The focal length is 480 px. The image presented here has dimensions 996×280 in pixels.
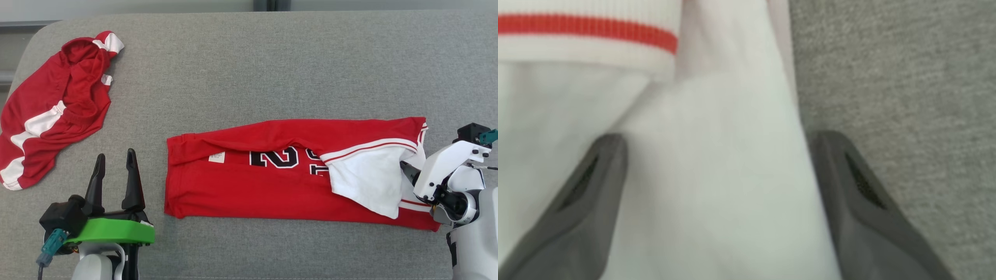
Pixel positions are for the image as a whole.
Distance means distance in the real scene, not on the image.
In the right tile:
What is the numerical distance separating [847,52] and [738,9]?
2.3 centimetres

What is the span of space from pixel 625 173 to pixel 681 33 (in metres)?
0.032

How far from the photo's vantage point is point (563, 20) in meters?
0.077

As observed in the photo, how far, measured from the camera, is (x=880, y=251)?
78 mm

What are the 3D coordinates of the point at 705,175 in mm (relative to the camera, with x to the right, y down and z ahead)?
(-8, 7, 98)

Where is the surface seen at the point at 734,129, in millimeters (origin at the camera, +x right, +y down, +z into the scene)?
(-2, -2, 96)

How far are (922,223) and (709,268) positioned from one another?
0.141 feet

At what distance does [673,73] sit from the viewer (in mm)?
88

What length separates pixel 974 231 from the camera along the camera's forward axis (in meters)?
0.096

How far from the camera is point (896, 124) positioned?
9.6 centimetres

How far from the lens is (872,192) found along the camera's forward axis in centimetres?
8.7

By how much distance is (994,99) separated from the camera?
0.308ft

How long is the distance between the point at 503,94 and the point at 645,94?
1.09 inches

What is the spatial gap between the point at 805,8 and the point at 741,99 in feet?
0.076

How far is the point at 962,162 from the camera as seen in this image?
95mm

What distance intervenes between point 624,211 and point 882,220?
5.3cm

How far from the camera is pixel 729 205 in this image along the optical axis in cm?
9.8

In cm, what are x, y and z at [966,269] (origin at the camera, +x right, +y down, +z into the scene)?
(4.2, 2.5, 9.7)
